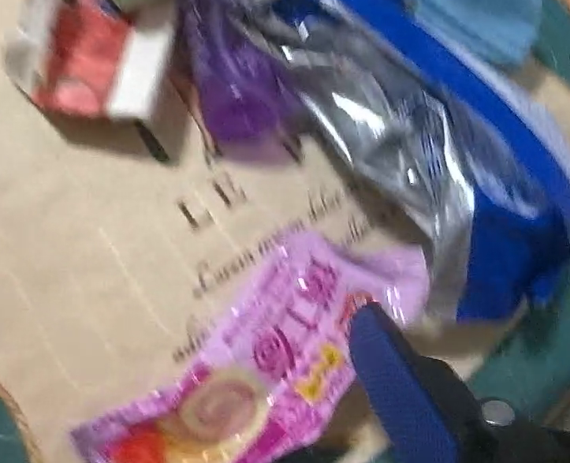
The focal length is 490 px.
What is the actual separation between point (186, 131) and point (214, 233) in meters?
0.046

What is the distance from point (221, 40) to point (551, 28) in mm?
200

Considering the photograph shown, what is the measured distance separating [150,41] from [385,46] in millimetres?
95

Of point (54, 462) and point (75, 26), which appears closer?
point (54, 462)

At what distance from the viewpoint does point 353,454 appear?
0.490 feet

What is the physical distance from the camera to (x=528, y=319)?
174 millimetres

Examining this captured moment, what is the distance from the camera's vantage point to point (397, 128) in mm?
161

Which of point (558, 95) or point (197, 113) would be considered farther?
point (558, 95)

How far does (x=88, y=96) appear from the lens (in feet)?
0.557

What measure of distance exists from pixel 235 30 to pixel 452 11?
94mm

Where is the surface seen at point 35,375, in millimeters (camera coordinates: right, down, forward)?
(-83, 52, 147)

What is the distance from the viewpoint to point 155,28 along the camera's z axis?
18.6cm

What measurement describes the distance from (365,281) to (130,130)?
0.111 m

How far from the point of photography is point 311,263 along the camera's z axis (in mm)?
153

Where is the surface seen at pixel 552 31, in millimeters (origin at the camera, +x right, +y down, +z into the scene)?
(163, -107, 236)

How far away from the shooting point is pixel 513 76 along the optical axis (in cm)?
22.1

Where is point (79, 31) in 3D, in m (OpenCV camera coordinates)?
(-0.084, -0.084, 0.178)

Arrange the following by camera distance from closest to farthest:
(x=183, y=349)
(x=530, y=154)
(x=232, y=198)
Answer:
1. (x=530, y=154)
2. (x=183, y=349)
3. (x=232, y=198)

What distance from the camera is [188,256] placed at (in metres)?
0.172

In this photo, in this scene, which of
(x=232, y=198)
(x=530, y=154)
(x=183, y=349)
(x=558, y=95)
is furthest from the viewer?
(x=558, y=95)

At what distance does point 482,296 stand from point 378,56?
0.283ft

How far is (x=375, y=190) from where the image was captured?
19.1 cm

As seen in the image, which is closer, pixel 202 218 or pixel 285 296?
pixel 285 296
